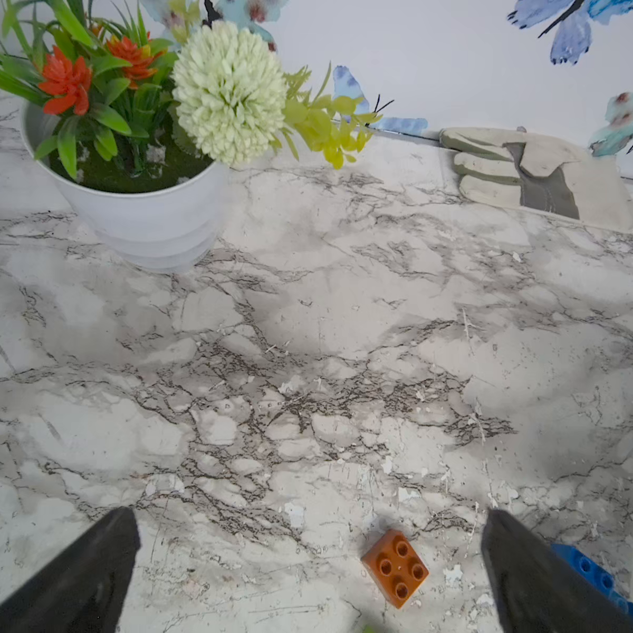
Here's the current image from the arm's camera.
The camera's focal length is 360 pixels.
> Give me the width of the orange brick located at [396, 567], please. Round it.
roughly 3 centimetres
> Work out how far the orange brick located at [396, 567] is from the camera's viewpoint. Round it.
24 centimetres from the camera.
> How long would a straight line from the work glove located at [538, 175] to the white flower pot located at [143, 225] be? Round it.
Approximately 46 centimetres.
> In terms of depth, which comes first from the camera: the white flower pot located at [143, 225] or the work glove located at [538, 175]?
The white flower pot, it seems.
